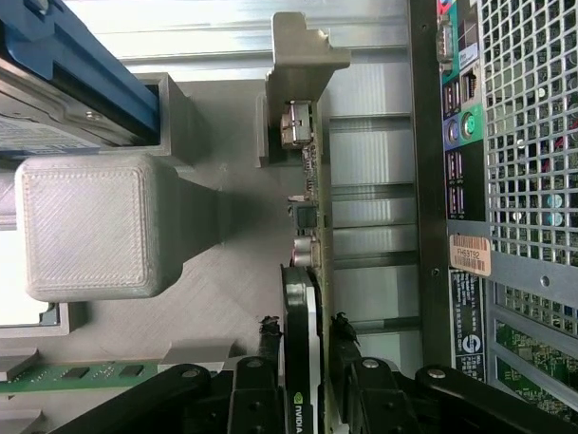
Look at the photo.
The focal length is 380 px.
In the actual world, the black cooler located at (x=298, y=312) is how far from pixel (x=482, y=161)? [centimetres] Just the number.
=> 10.8
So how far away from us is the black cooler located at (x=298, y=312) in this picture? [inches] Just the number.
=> 5.4
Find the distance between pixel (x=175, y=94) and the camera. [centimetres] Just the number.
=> 17.9
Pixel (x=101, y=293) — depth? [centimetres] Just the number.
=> 7.0
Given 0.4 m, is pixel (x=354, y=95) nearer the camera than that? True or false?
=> True
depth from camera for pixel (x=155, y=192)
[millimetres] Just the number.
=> 71
